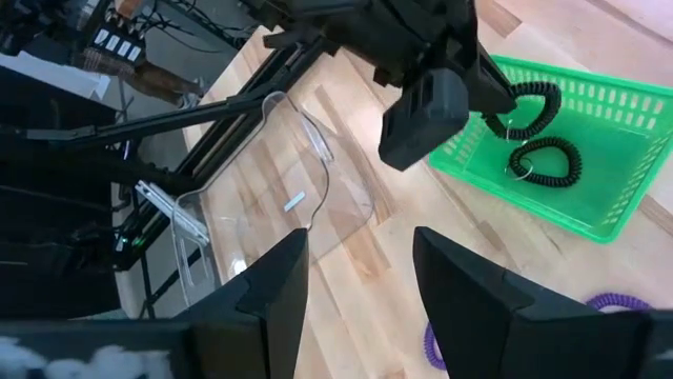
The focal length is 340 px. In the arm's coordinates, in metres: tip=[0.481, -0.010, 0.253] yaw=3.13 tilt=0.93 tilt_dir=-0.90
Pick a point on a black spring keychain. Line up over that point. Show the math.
Black spring keychain: at (538, 88)
Spot straight below the gripper: (536, 278)
Gap right in the picture ≈ 0.039 m
Gap up in the picture ≈ 0.125 m
Picture right, in the arm's axes = (cos(yaw), sin(yaw)) = (cos(3.13), sin(3.13)) = (-1.000, 0.012)
Picture up, in the arm's axes = (-sin(yaw), cos(yaw)) = (-0.012, -1.000)
Move = gap right × picture right + gap up × picture up = 0.039 × (-1.000, 0.012) + 0.125 × (-0.012, -1.000) = (-0.041, -0.125) m
Goal = tip + move = (0.481, -0.010) + (-0.041, -0.125) = (0.440, -0.135) m
Length of the move = √((-0.041)² + (-0.125)²) = 0.132 m
Already lined up (within 0.02 m)? 0.132 ≥ 0.02, so no
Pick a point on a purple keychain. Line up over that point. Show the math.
Purple keychain: at (611, 299)
Spot straight below the gripper: (536, 278)
Gap right in the picture ≈ 0.049 m
Gap up in the picture ≈ -0.017 m
Picture right, in the arm's axes = (cos(yaw), sin(yaw)) = (cos(3.13), sin(3.13)) = (-1.000, 0.012)
Picture up, in the arm's axes = (-sin(yaw), cos(yaw)) = (-0.012, -1.000)
Move = gap right × picture right + gap up × picture up = 0.049 × (-1.000, 0.012) + (-0.017) × (-0.012, -1.000) = (-0.049, 0.018) m
Goal = tip + move = (0.481, -0.010) + (-0.049, 0.018) = (0.432, 0.008) m
Length of the move = √((-0.049)² + 0.018²) = 0.052 m
Already lined up (within 0.02 m)? 0.052 ≥ 0.02, so no
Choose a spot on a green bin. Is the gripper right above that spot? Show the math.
Green bin: at (613, 120)
Spot straight below the gripper: (536, 278)
Gap right in the picture ≈ 0.078 m
Gap up in the picture ≈ 0.124 m
Picture right, in the arm's axes = (cos(yaw), sin(yaw)) = (cos(3.13), sin(3.13)) = (-1.000, 0.012)
Picture up, in the arm's axes = (-sin(yaw), cos(yaw)) = (-0.012, -1.000)
Move = gap right × picture right + gap up × picture up = 0.078 × (-1.000, 0.012) + 0.124 × (-0.012, -1.000) = (-0.079, -0.123) m
Goal = tip + move = (0.481, -0.010) + (-0.079, -0.123) = (0.402, -0.133) m
Length of the move = √((-0.079)² + (-0.123)²) = 0.146 m
Lined up (within 0.02 m)? 0.146 ≥ 0.02, so no
